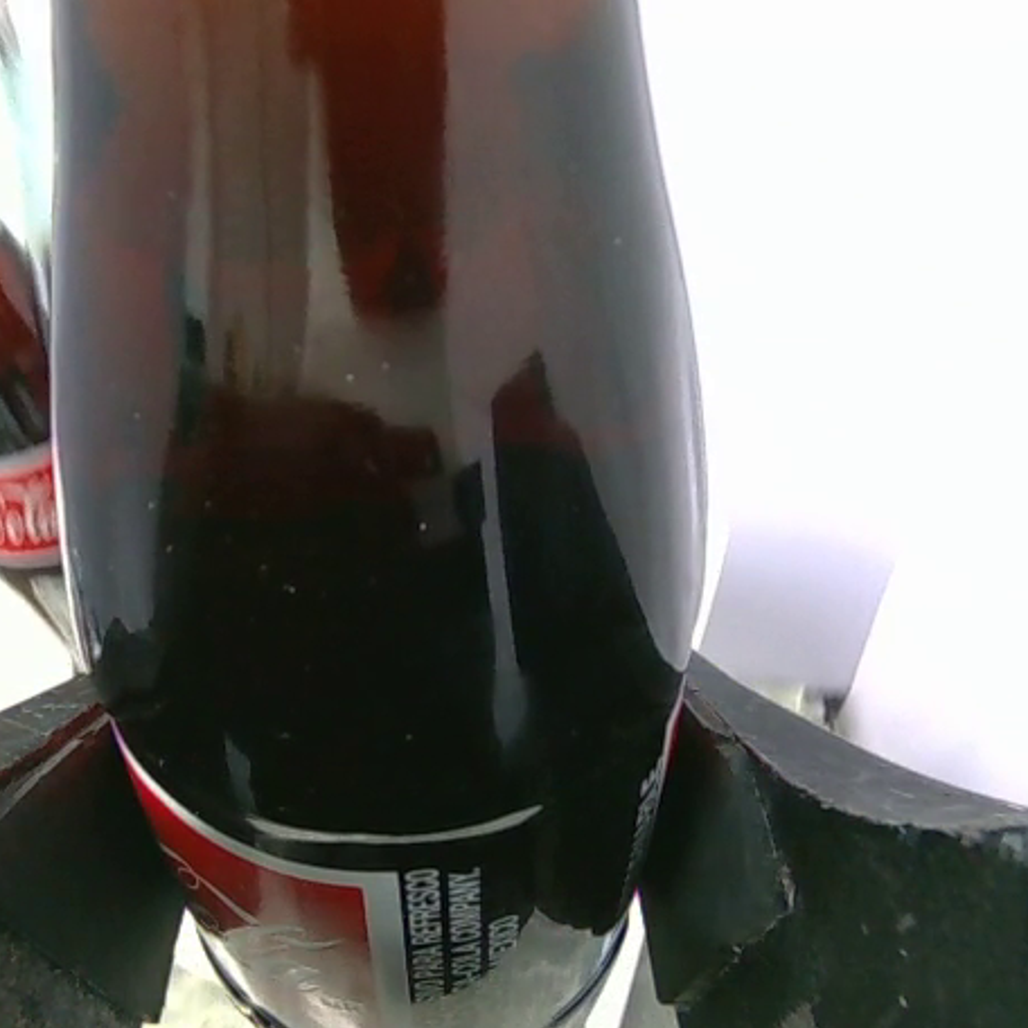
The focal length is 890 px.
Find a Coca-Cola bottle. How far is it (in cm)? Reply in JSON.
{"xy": [377, 406], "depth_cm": 6.5}
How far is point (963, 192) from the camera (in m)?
0.434
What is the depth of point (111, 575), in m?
0.077
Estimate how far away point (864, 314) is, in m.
0.488
